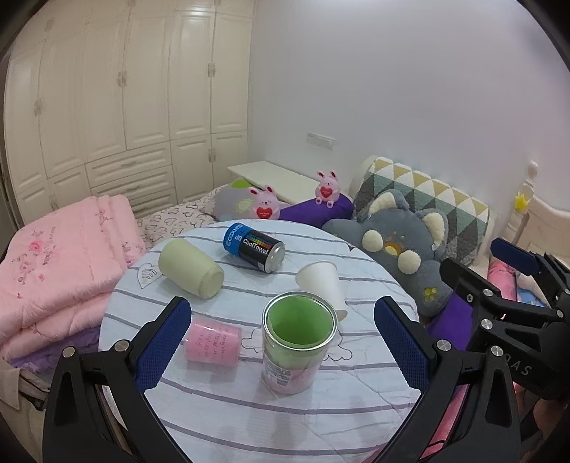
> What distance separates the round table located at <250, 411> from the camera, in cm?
Approximately 19.6 centimeters.
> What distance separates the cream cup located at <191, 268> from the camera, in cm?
Approximately 32.5 centimeters.
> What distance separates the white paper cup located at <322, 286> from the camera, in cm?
Approximately 31.7 centimeters.
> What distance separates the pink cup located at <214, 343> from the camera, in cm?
Approximately 23.0 centimeters.
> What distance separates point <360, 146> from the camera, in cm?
Approximately 120.9 centimeters.
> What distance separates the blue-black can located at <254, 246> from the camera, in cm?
Approximately 39.4 centimeters.
